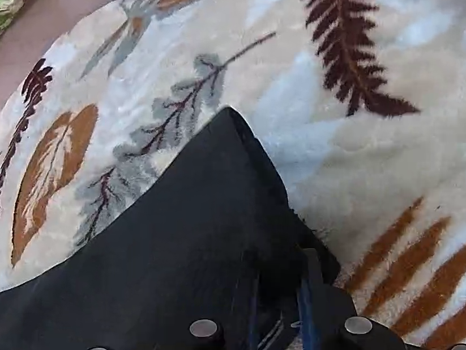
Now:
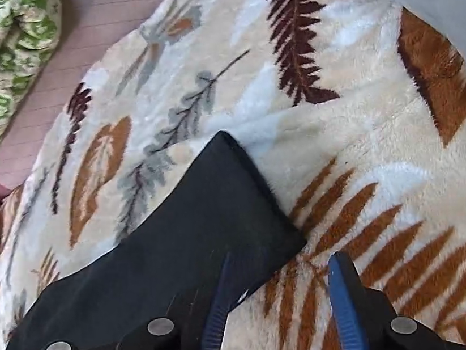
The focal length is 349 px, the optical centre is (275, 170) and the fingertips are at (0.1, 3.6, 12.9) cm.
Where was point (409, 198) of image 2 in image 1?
out of view
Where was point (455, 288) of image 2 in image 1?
out of view
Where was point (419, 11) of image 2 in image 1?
out of view
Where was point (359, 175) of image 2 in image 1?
[458, 226]
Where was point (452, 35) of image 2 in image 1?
out of view
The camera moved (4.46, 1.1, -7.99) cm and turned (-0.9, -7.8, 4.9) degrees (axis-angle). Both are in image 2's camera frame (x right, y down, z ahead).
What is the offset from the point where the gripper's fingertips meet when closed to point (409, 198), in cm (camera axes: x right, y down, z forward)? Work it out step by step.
In image 1: out of view, so can't triangulate
Depth by eye ≈ 17.4 cm
Right of the camera ≈ 7.0 cm
Down from the camera ≈ 1.5 cm
From the fingertips = (right, down, depth) − fingertips = (7.0, 1.5, 17.4) − (0.1, 3.6, 12.9) = (6.9, -2.1, 4.5) cm
Between the fingers? no
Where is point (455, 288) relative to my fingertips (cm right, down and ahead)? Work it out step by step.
In image 1: out of view, so can't triangulate
Depth by eye ≈ 14.1 cm
Right of the camera ≈ 8.4 cm
Down from the camera ≈ 5.5 cm
From the fingertips = (right, down, depth) − fingertips = (8.4, 5.5, 14.1) − (0.1, 3.6, 12.9) = (8.3, 1.9, 1.2) cm
Between the fingers? no
